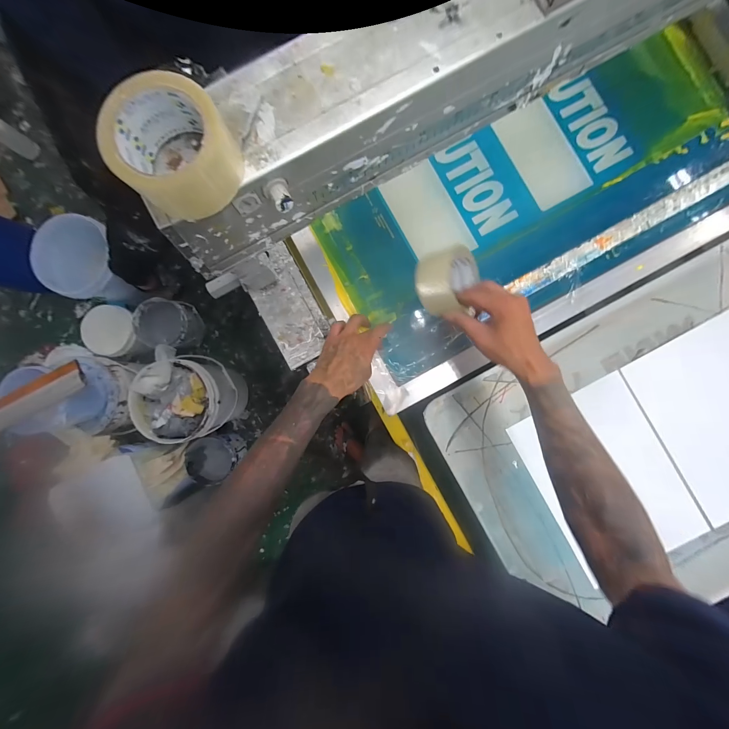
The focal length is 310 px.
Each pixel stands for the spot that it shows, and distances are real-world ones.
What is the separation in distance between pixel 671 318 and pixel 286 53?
786 millimetres

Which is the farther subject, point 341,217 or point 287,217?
point 341,217

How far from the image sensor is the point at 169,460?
1219 millimetres

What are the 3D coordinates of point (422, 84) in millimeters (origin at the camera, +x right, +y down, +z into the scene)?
(58, -278, 305)

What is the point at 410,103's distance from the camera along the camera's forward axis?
1.040 feet

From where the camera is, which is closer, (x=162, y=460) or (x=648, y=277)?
(x=648, y=277)

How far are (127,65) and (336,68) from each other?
0.501m

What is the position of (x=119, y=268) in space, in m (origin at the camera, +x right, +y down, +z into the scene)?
(-0.890, -0.348, 1.117)

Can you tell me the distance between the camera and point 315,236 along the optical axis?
23.38 inches

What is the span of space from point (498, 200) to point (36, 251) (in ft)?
5.213

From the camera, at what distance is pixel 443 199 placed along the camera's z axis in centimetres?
61.8

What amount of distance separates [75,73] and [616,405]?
1168 mm

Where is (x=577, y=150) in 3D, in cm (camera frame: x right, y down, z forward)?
(41.6, -41.9, 60.0)

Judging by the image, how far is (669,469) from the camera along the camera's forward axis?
0.604 metres

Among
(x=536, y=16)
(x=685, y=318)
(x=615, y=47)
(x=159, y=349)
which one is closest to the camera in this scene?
(x=536, y=16)

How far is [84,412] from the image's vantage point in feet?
3.459

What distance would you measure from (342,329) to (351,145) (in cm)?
26.4

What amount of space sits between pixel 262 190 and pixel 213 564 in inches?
15.52

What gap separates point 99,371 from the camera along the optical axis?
3.883ft

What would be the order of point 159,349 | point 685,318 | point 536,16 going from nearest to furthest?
point 536,16 → point 685,318 → point 159,349

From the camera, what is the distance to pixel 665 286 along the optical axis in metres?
0.614

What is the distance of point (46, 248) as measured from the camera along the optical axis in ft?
3.798
